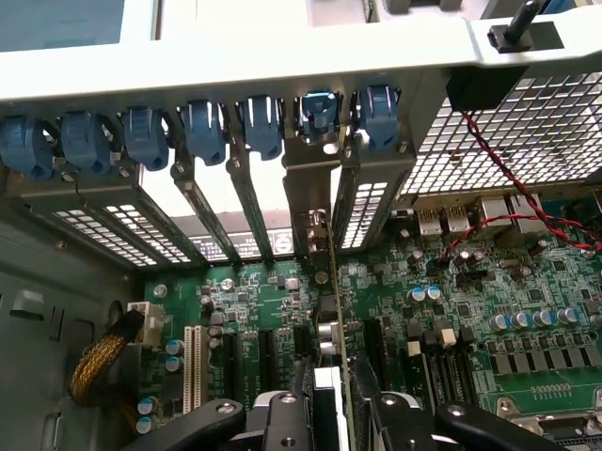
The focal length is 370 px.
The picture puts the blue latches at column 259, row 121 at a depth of 0.123 m.
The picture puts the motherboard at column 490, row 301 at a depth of 0.222 m.
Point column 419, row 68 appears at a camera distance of 0.099 m.
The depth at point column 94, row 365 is 0.149 m.
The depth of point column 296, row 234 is 0.197 m.
